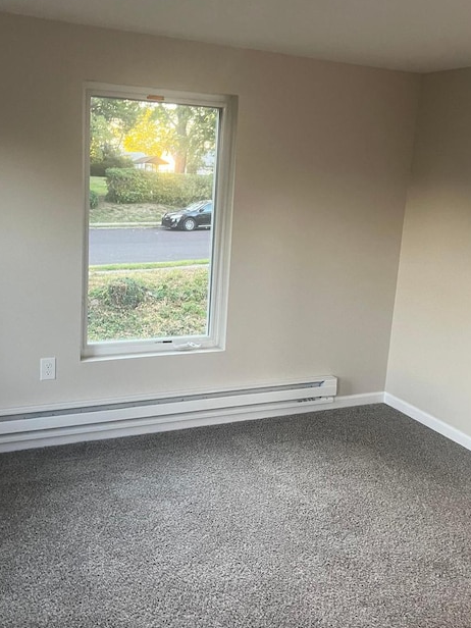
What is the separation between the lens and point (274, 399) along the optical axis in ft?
12.4

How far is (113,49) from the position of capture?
3.00 meters

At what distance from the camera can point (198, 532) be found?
2.65m

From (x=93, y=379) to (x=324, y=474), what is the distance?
4.32 ft

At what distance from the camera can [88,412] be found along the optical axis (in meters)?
3.33

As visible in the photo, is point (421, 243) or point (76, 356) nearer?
point (76, 356)

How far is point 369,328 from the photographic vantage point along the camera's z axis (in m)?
4.10

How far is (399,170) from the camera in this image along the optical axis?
3908 mm

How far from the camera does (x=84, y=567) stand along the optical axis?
7.80 feet

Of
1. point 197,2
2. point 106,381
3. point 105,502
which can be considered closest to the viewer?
point 197,2

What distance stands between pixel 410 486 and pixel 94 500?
60.7 inches

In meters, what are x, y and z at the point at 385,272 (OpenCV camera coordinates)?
(0.97, -0.27, 4.06)

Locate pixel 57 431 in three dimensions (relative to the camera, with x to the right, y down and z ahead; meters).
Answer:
(-0.93, 0.62, 3.28)

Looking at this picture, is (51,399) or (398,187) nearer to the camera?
(51,399)

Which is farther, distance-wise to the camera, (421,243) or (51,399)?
(421,243)

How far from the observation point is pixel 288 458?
3356mm

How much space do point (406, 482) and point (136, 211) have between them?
200 centimetres

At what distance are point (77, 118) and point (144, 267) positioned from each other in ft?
2.89

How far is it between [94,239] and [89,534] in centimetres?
150

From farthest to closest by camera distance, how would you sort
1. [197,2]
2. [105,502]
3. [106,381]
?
[106,381]
[105,502]
[197,2]

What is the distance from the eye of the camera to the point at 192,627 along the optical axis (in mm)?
2124

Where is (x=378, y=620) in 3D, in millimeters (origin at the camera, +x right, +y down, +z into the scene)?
(498, 1065, 2227)

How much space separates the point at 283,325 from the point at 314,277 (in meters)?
0.35
